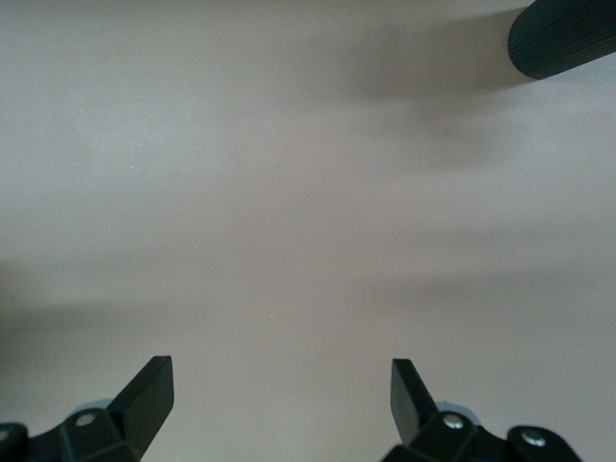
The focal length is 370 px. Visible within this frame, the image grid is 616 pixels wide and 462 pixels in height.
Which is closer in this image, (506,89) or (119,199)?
(506,89)

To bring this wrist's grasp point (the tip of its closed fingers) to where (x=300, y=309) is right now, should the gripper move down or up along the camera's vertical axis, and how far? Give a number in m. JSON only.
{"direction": "down", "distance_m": 0.057}

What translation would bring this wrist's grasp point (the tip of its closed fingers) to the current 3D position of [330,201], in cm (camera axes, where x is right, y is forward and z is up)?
(4.0, 37.0, 10.4)

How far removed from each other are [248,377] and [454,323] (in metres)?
0.331

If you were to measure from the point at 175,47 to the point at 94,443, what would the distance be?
51.9cm

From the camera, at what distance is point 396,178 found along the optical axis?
52.7 cm

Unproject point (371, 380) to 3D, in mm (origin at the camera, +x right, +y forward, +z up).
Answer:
(95, 585, -234)

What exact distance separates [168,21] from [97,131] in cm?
18.0

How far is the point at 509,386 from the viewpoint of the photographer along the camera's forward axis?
23.00 inches

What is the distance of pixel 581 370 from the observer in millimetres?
578

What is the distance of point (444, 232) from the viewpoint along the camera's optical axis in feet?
1.773

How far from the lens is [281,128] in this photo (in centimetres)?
51.6

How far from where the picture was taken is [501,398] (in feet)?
1.930

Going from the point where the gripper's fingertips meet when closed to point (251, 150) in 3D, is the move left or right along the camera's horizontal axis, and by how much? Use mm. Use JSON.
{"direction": "left", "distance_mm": 72}

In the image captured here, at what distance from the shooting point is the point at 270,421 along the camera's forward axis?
23.61 inches

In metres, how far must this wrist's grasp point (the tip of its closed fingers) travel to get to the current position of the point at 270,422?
0.504

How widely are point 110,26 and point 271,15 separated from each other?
0.714ft

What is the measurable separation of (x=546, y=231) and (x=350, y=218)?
0.940 feet

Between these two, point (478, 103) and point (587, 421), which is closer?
point (478, 103)

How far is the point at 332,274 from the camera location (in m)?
0.554

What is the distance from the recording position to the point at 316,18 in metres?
0.491

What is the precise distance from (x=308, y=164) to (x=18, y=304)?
494 mm

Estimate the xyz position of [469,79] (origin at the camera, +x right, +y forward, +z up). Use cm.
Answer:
(21.6, 50.2, 20.8)

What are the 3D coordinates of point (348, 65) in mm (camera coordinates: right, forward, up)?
(52, 501, 225)

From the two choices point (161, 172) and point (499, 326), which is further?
point (499, 326)
